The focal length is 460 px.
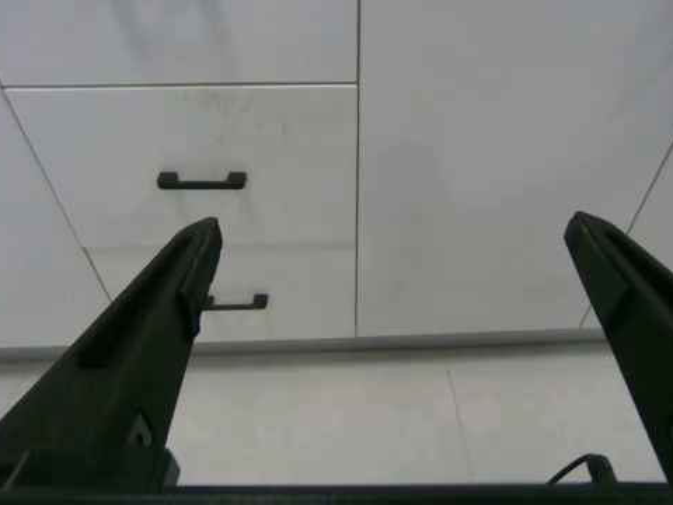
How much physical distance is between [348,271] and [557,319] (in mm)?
381

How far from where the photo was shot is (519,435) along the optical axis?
75.7 centimetres

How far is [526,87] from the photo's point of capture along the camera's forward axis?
1.685ft

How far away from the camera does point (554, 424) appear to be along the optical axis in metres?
0.768

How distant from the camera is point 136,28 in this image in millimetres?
474

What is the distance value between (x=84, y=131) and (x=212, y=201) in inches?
6.19

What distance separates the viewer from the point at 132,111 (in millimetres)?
527

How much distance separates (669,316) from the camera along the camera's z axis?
8.9 centimetres

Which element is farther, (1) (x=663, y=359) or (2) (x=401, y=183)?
(2) (x=401, y=183)

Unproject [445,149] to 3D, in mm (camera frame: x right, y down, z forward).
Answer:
(132, -125, 561)

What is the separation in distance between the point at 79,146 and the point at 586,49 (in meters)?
0.579

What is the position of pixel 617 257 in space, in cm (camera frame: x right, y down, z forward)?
(6.7, 0.1, 10.7)

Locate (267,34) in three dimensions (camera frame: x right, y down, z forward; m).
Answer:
(-0.070, -0.220, 0.477)

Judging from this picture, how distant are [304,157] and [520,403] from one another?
1.894ft

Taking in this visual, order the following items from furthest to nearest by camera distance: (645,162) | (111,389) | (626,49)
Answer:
(645,162) → (626,49) → (111,389)

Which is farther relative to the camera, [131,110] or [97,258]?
[97,258]

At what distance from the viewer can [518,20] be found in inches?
18.42

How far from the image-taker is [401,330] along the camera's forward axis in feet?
2.546

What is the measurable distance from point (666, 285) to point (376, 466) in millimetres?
717

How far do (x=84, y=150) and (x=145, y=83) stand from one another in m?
0.118

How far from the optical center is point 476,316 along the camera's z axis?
76.1cm

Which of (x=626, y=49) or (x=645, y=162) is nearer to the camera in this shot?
(x=626, y=49)

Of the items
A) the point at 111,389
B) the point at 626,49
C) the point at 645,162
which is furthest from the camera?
the point at 645,162
